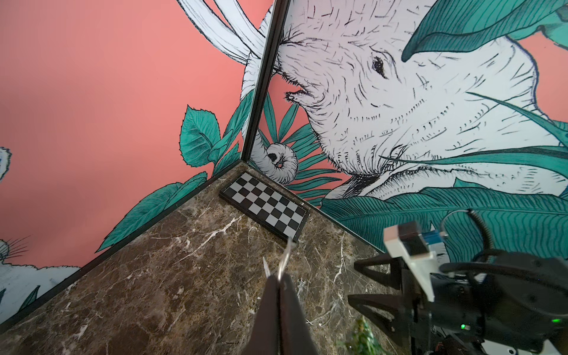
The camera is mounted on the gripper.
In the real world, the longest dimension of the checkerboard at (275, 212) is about 272 millimeters.
